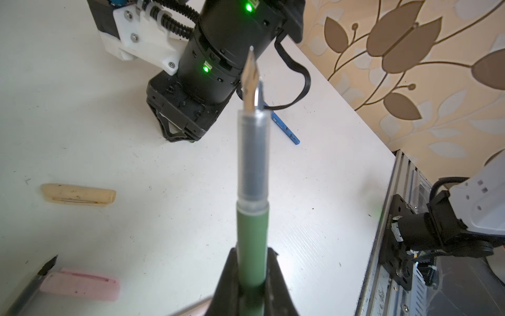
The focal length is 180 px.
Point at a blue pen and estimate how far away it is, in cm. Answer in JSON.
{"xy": [285, 128], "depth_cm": 36.7}
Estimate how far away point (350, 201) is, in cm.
36.8
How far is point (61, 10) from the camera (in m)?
0.276
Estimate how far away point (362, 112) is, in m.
0.610
